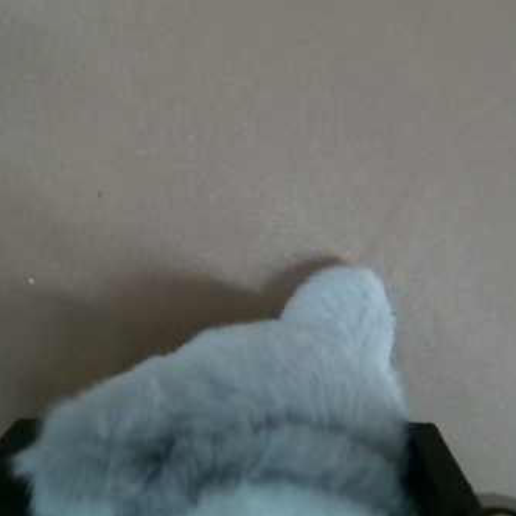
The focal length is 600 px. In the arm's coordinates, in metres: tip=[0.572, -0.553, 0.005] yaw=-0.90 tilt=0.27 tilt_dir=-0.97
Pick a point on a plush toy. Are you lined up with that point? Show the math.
Plush toy: pixel (233, 467)
Where the gripper would land: (226, 456)
Gap right in the picture ≈ -0.005 m
Gap up in the picture ≈ 0.016 m
Picture right, in the arm's axes = (cos(yaw), sin(yaw)) = (cos(-0.90), sin(-0.90)) = (0.622, -0.783)
Picture up, in the arm's axes = (-sin(yaw), cos(yaw)) = (0.783, 0.622)
Move = gap right × picture right + gap up × picture up = -0.005 × (0.622, -0.783) + 0.016 × (0.783, 0.622) = (0.009, 0.014) m
New position = tip + move = (0.572, -0.553) + (0.009, 0.014) = (0.581, -0.539) m
Length of the move = √(0.009² + 0.014²) = 0.017 m
Lined up (within 0.02 m)? 0.017 < 0.02, so yes
